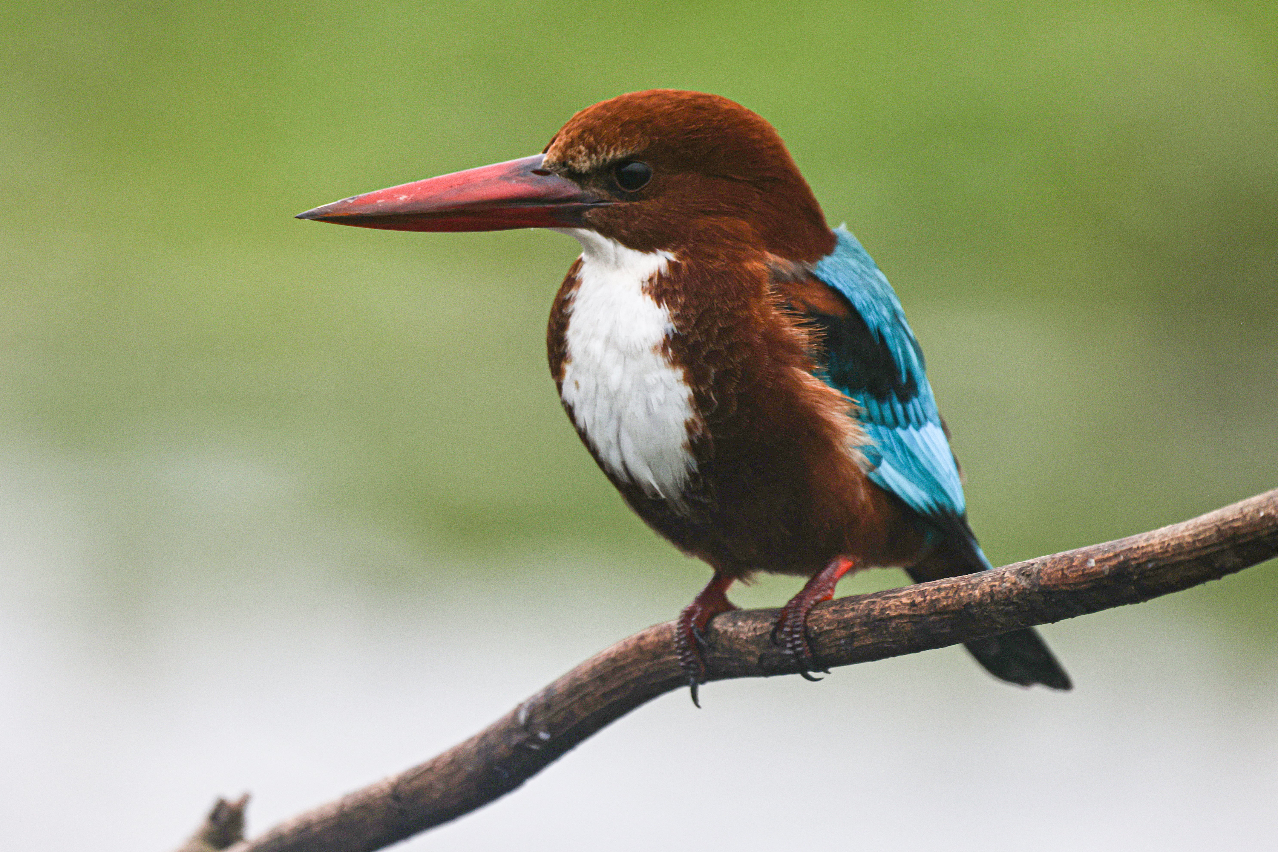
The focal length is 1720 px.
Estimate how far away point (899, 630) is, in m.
0.329
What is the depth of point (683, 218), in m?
0.353
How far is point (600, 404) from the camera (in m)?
0.353
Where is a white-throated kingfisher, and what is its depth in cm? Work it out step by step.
Pixel: (727, 358)
Endpoints: (548, 147), (1021, 684)
Size in the image = sqrt((1021 - 548)^2 + (684 - 147)^2) = 716 px
Physical size: about 14.8 cm
Distance = focal length * physical size / size in the image = 1720 * 14.8 / 716 = 35.6 cm
